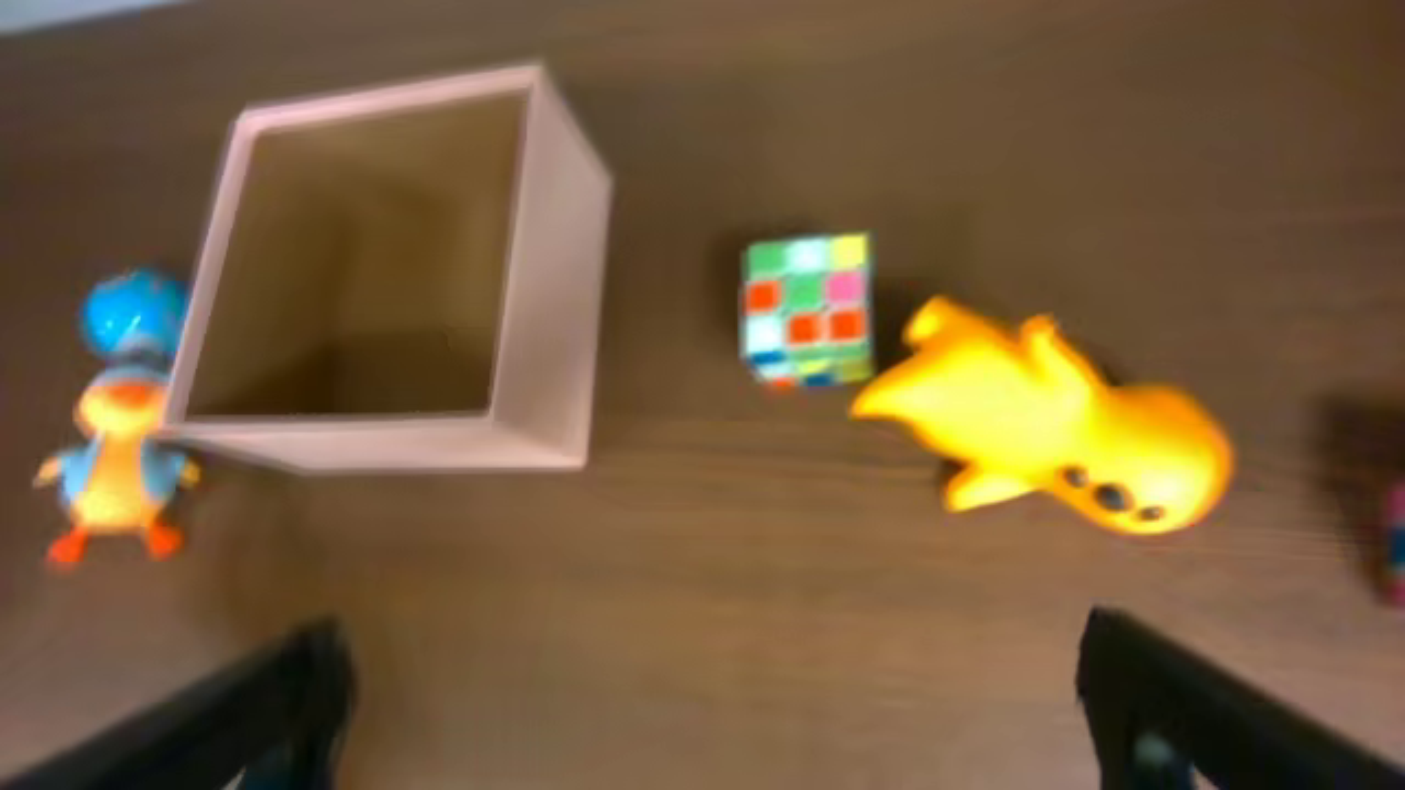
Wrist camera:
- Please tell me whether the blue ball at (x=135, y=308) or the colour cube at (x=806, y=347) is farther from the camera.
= blue ball
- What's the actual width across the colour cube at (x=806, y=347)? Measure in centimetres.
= 5.9
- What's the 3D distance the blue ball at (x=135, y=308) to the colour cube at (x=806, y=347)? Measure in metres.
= 0.433
